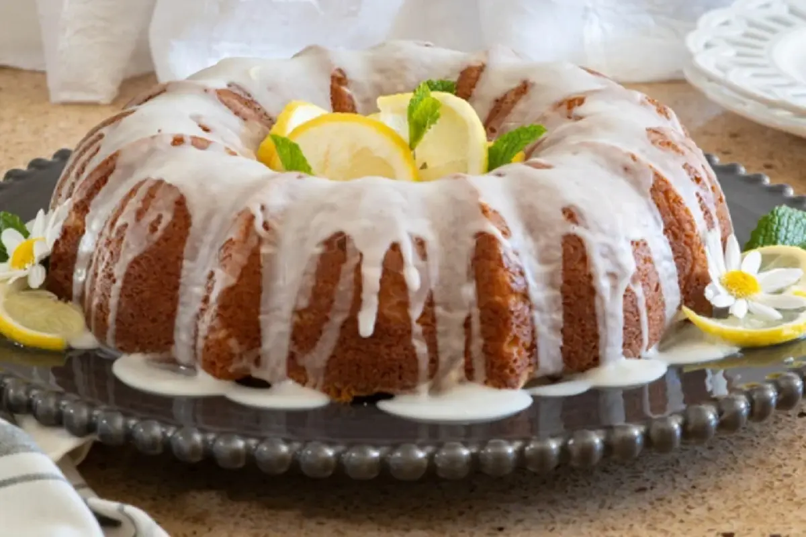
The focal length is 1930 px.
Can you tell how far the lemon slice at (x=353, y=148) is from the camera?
0.734 m
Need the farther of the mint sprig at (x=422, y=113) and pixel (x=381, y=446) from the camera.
the mint sprig at (x=422, y=113)
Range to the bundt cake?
0.673 m
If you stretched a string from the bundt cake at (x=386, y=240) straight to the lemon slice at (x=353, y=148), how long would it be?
0.072 m
